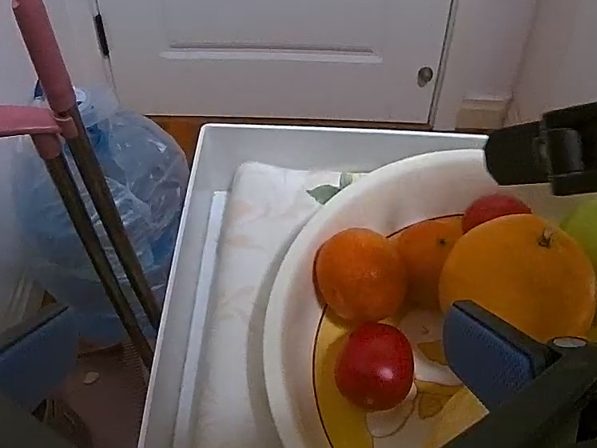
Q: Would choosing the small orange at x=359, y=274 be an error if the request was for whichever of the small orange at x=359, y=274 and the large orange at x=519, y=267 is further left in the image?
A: no
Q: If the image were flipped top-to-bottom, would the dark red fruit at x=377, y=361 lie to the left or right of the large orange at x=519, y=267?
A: left
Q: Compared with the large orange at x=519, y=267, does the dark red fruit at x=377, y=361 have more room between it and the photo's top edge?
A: yes
